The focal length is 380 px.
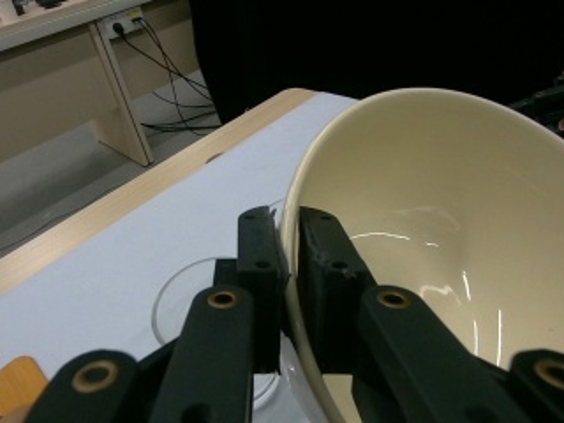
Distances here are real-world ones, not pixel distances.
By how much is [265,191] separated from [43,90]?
1.375 m

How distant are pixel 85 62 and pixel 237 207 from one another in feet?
4.633

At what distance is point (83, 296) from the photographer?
1.165ft

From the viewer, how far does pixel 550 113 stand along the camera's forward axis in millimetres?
277

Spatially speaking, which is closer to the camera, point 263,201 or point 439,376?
point 439,376

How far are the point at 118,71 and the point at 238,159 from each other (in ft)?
4.410

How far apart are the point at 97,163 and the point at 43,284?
1795 millimetres

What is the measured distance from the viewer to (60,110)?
147.3cm

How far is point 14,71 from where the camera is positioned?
1.294 m

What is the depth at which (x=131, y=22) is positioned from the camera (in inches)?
59.97

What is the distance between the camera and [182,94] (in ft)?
7.880

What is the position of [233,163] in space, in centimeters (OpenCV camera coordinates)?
(-6.5, -6.5, 50.8)

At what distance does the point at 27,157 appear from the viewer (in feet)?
7.021

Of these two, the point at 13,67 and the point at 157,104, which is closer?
the point at 13,67

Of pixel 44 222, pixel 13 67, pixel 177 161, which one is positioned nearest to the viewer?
pixel 177 161

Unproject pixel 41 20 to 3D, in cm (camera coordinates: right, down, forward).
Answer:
(-85.9, -68.5, 129.5)

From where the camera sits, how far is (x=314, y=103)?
0.616 meters
